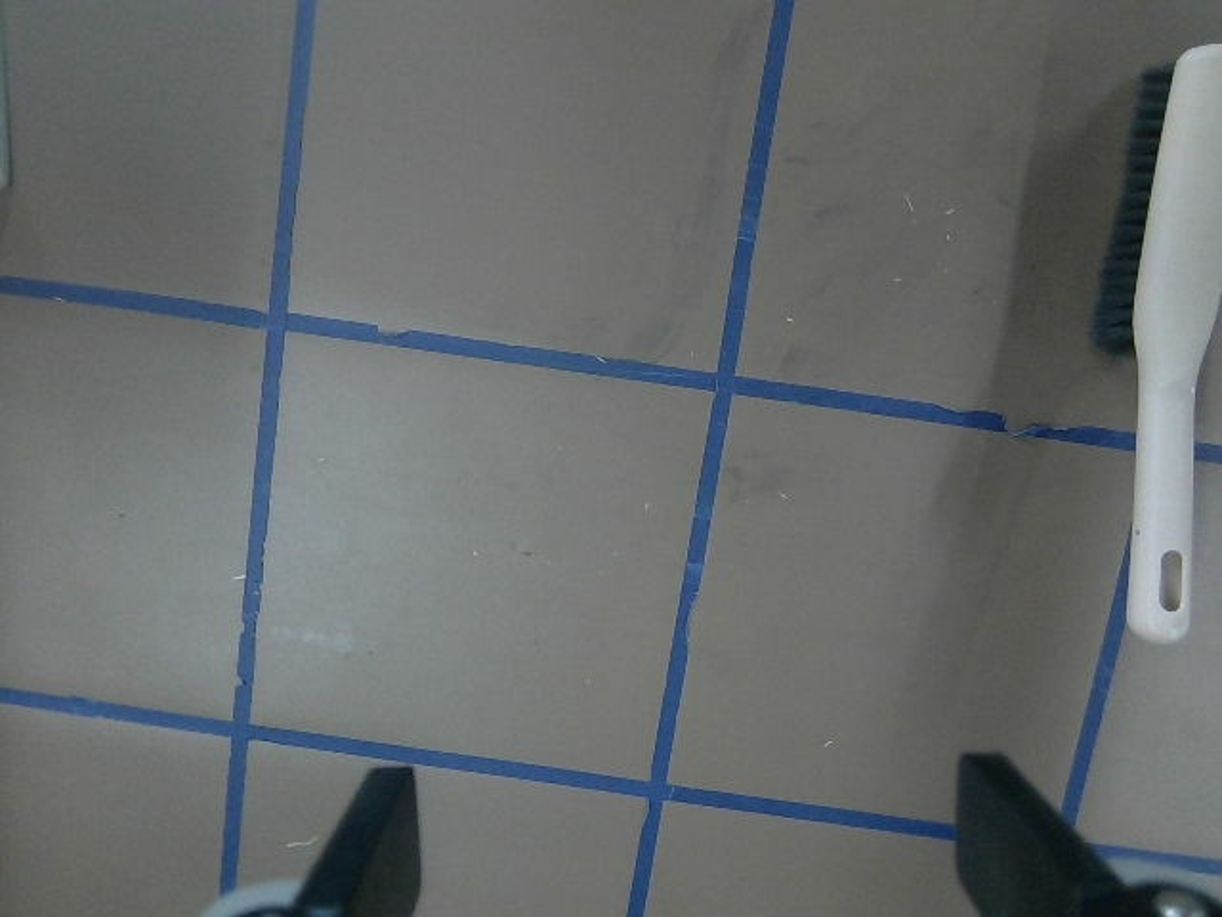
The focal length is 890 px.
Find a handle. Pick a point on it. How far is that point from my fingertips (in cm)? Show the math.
Where the fingertips would meet: pixel (681, 781), depth ≈ 16.0 cm
Handle: pixel (1159, 554), depth ≈ 40.3 cm
Ahead = object depth - fingertip depth = 40.3 - 16.0 = 24.3 cm
Right of the fingertips ≈ 23.7 cm
Down from the fingertips ≈ -1.5 cm
Straight-line distance = sqrt(ahead^2 + right^2 + down^2) = sqrt(24.3^2 + 23.7^2 + (-1.5)^2) = 34.0 cm
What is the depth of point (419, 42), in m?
0.454
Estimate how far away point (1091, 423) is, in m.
0.477
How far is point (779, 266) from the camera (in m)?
0.468
